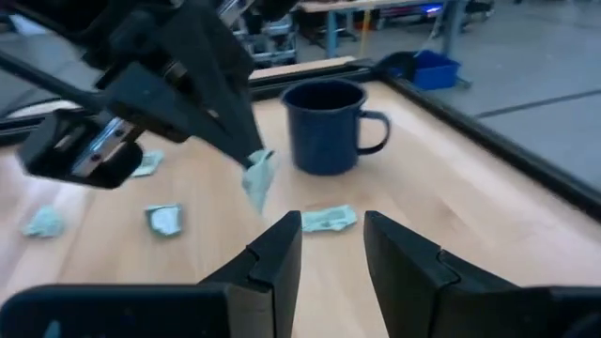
- Distance of the sachet at (x=258, y=178) from the lens (mm)? Leave out the unit.
= 134
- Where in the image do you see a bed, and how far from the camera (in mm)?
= Not found
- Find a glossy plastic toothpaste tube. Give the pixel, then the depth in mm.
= Glossy plastic toothpaste tube not visible
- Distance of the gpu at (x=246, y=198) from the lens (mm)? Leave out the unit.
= Not found
